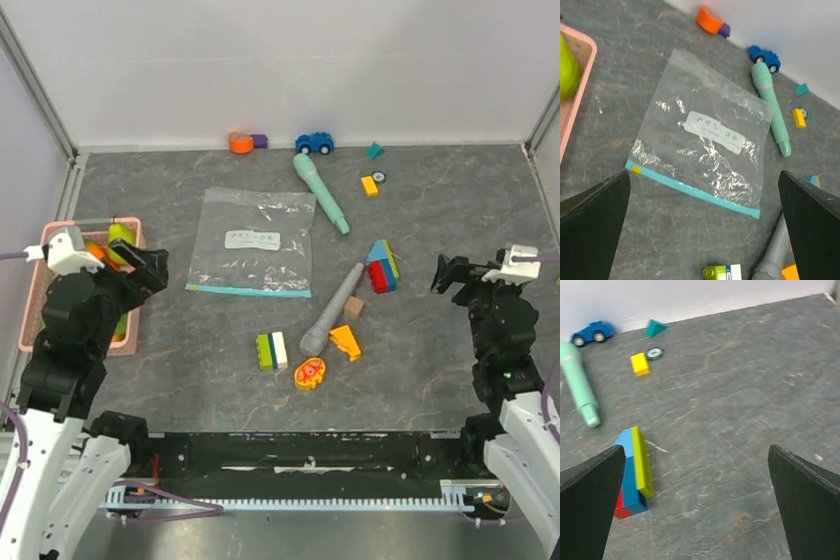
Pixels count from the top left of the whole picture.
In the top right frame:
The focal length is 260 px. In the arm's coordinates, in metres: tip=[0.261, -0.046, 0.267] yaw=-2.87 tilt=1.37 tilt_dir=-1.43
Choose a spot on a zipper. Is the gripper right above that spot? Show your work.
Zipper: at (692, 190)
Where the gripper would land: (603, 229)
Error right in the picture ≈ 0.133 m
Error up in the picture ≈ 0.073 m
Picture right, in the arm's axes = (cos(yaw), sin(yaw)) = (cos(-2.87), sin(-2.87)) = (-0.963, -0.268)
Picture up, in the arm's axes = (-sin(yaw), cos(yaw)) = (0.268, -0.963)
Move = error right × picture right + error up × picture up = 0.133 × (-0.963, -0.268) + 0.073 × (0.268, -0.963) = (-0.109, -0.106) m
Goal = tip + move = (0.261, -0.046) + (-0.109, -0.106) = (0.152, -0.152) m
Length of the move = √((-0.109)² + (-0.106)²) = 0.152 m
Lined up (within 0.02 m)? 0.152 ≥ 0.02, so no
